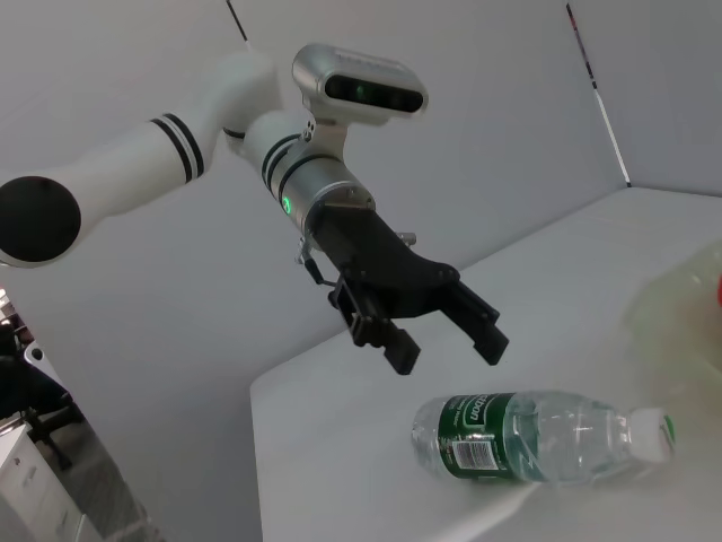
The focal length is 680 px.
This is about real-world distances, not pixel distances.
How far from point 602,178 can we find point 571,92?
0.134 m

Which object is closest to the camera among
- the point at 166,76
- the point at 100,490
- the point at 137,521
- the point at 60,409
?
the point at 166,76

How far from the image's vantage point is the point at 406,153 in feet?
3.060

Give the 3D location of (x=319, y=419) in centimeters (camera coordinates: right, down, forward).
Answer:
(-5.2, 15.6, 72.5)

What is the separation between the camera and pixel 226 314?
36.48 inches

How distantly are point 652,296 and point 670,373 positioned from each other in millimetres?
62

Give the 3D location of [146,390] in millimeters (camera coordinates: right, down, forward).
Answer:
(-300, 159, 929)

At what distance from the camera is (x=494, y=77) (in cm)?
93.0

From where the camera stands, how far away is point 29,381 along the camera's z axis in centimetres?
325.4

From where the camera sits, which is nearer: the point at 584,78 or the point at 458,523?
the point at 458,523

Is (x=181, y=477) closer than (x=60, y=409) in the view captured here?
Yes

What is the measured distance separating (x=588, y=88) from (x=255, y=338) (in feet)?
1.887

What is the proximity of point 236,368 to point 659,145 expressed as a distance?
0.629m

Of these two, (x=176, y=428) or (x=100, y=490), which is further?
(x=100, y=490)

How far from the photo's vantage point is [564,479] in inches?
17.57

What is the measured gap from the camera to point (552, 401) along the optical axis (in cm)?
46.0

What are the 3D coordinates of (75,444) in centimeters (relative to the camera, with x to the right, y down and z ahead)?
(-148.6, 87.0, 349.3)

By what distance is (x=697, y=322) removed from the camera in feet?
1.735

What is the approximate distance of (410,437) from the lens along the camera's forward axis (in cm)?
60.9

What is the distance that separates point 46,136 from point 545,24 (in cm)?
65.5

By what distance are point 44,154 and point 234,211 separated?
0.771ft

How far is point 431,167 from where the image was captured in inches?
37.15

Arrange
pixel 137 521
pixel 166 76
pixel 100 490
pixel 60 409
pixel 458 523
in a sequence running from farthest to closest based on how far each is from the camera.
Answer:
pixel 60 409
pixel 100 490
pixel 137 521
pixel 166 76
pixel 458 523
